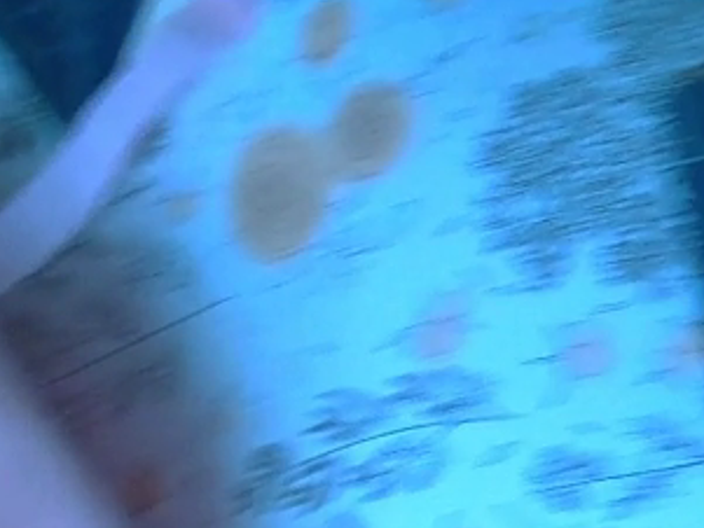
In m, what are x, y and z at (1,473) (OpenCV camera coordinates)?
(-0.111, 0.067, 0.311)

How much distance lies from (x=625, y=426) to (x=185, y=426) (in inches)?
6.40

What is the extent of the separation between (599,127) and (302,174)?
0.10 m

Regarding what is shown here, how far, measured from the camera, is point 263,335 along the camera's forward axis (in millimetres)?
308

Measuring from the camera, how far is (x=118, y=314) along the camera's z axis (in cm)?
35.4

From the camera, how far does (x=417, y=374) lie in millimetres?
270

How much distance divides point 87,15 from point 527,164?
192mm

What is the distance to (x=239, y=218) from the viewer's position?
31.7cm

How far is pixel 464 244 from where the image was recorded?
26.2cm

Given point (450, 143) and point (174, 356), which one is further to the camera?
point (174, 356)

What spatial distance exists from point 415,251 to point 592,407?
0.07 meters

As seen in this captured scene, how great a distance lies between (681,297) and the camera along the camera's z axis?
0.723 ft

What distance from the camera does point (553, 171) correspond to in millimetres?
245

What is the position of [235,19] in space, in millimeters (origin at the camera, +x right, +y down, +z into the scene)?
(-39, -84, 324)

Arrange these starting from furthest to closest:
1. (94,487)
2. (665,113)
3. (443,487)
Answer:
(94,487)
(443,487)
(665,113)

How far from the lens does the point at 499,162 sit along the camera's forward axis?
0.838 feet

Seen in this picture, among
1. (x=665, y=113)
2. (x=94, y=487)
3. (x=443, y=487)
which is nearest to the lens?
(x=665, y=113)

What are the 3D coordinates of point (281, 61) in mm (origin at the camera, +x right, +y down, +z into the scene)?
(-22, -67, 309)

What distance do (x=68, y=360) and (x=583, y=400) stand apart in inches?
8.48

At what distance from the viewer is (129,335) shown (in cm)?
34.9

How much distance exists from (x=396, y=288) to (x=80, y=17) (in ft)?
0.57

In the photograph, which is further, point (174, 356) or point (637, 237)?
point (174, 356)

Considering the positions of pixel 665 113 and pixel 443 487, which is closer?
pixel 665 113
